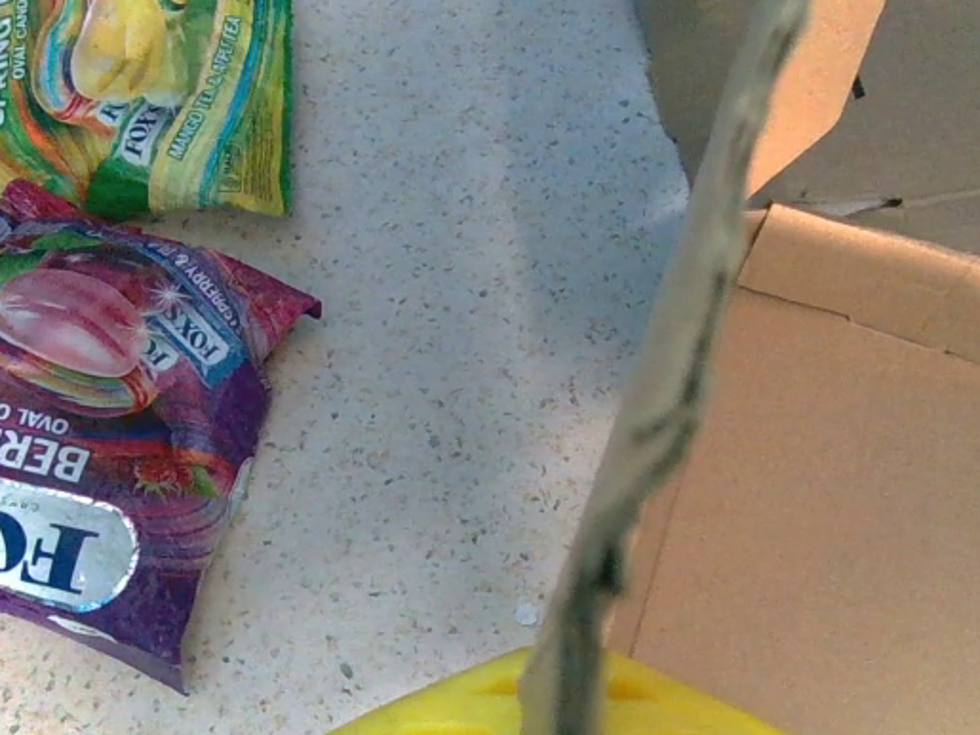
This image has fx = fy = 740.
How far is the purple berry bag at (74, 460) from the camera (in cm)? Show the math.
True span ~ 13.0 cm
Opposite edges: (19, 614), (154, 237)
Apparent span = sqrt((154 - 19)**2 + (614 - 237)**2) = 400 px
Distance = focal length * true span / apparent span = 740 * 13.0 / 400 = 24.1 cm
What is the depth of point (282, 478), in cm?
27.0
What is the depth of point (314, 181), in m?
0.308
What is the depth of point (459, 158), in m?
0.313
